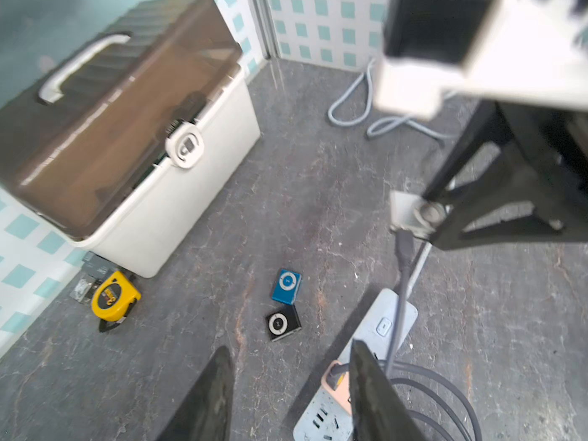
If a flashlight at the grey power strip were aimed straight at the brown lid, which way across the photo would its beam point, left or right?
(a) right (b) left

b

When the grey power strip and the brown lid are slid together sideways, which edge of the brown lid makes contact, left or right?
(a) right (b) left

a

